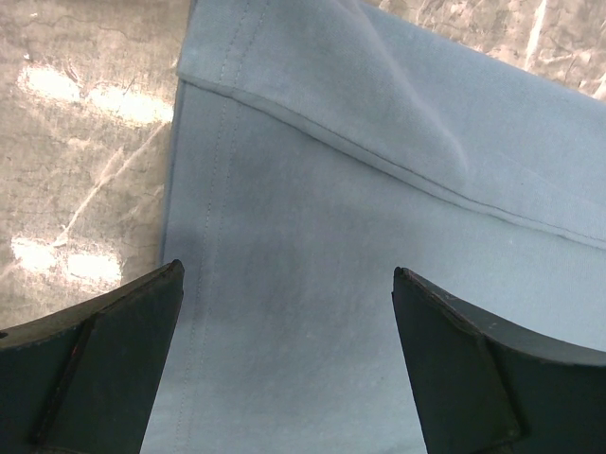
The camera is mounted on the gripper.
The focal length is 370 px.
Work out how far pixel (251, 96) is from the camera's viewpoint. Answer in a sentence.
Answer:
By my estimate, pixel (251, 96) is 16.4 cm from the camera.
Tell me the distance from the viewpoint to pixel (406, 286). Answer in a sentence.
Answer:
Measured from the camera, pixel (406, 286) is 13.0 cm away.
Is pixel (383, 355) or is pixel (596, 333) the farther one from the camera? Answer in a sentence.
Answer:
When pixel (383, 355) and pixel (596, 333) are compared by camera distance, the farther is pixel (596, 333).
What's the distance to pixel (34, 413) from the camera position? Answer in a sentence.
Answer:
Measured from the camera, pixel (34, 413) is 6.8 cm away.
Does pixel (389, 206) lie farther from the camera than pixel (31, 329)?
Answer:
Yes
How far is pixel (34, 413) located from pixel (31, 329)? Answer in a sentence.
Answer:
The distance from pixel (34, 413) to pixel (31, 329) is 2.0 cm.
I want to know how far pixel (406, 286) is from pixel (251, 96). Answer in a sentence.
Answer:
The vector from pixel (406, 286) to pixel (251, 96) has a length of 10.4 cm.
